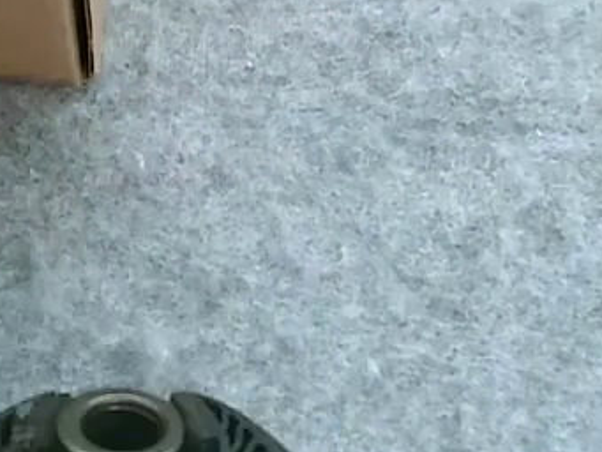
If you measured straight from the spot at pixel (218, 196) to the spot at pixel (34, 113) with a ruler, what would you get (centimeters)?

about 4.4 cm

Tell me the distance from the viewpoint to the spot at pixel (34, 113). Answer in centimeters.

about 17.1 cm

please estimate depth for the spot at pixel (417, 408)
Answer in centimeters.

about 16.1 cm

Give the 3D distance separating the spot at pixel (285, 424) and the spot at pixel (359, 262). Answer in centimeters.

about 3.8 cm

Tell me which of the spot at pixel (218, 196) and the spot at pixel (6, 387) is more distant from the lens.

the spot at pixel (218, 196)

How far does the spot at pixel (417, 408) sit from the spot at pixel (6, 387) (centimeters)?

about 8.1 cm

Distance of the spot at pixel (415, 433) from the lens (centimeters)?

about 15.9 cm

